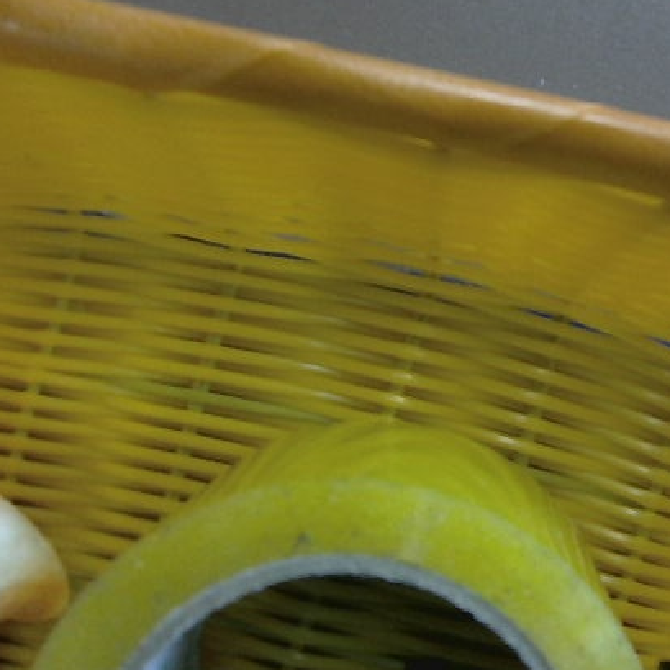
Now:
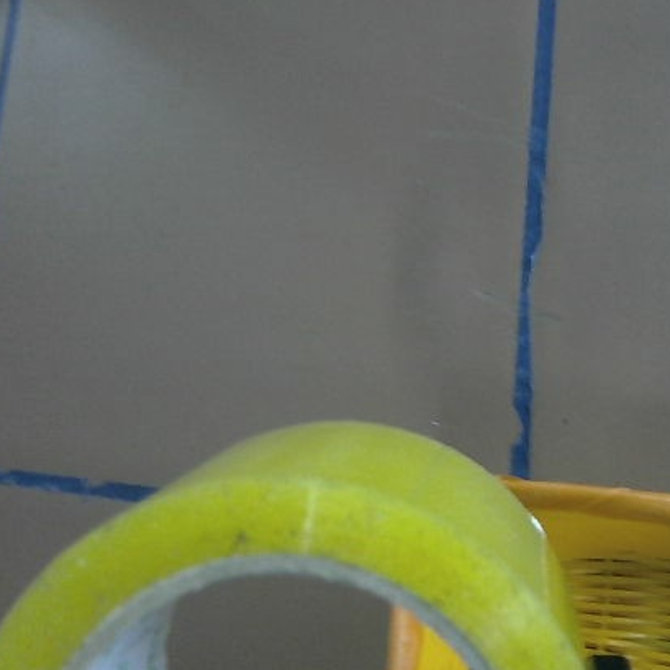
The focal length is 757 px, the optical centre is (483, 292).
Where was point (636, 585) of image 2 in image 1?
[122, 282]
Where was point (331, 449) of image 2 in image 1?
moved
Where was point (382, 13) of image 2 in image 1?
out of view
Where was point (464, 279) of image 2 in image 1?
out of view
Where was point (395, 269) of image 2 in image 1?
out of view
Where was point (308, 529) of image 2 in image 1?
moved
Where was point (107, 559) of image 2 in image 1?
moved
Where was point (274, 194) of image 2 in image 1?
out of view
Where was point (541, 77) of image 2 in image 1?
out of view
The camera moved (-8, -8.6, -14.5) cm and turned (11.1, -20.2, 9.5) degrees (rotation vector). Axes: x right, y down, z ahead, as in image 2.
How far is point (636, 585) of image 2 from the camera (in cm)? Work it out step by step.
Same point in image 1: (122, 282)
Lens distortion: small
Corrected for the turn = (122, 282) rotated by (-11.1, 20.2, -9.5) degrees = (423, 460)
Shift in x = 423 - 636 = -213 px
Pixels from centre = 423 - 483 = -60 px
Depth = (focal length * move right - pixels from centre * move ahead) / shift = (757 * (-8) - (-60) * (-14.5)) / (-213) = (-6056 - 870) / (-213) = -6926 / (-213) = 32.5 cm
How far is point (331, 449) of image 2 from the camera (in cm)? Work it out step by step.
Same point in image 1: it moved, so can't triangulate
Depth by eye ~ 12.3 cm
